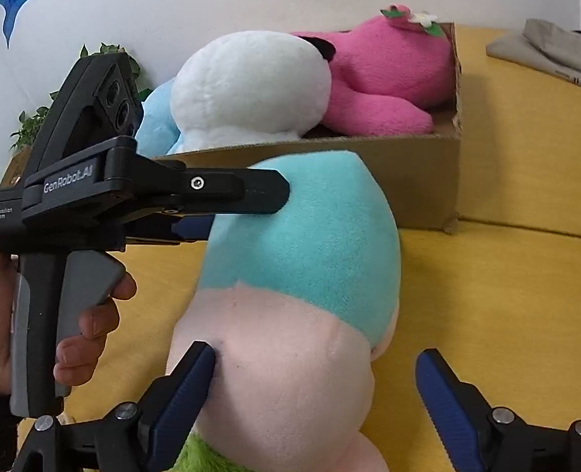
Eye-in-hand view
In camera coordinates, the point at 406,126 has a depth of 10 in.
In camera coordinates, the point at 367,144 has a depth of 7 in.
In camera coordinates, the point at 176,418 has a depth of 3 in.
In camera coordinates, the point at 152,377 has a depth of 8 in.
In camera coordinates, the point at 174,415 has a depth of 3 in.
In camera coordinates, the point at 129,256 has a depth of 13 in.
